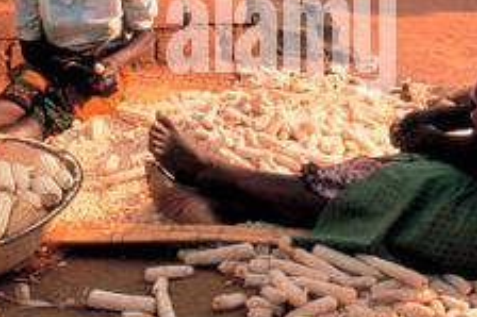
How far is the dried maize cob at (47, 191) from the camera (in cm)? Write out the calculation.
Opposite edges: (37, 176), (58, 204)
Actual span ≈ 11.0 cm
Span in pixels = sqrt((58 - 37)^2 + (204 - 176)^2) = 35 px
Focal length ≈ 810 px
Depth = focal length * actual span / span in pixels = 810 * 11.0 / 35 = 254.6 cm
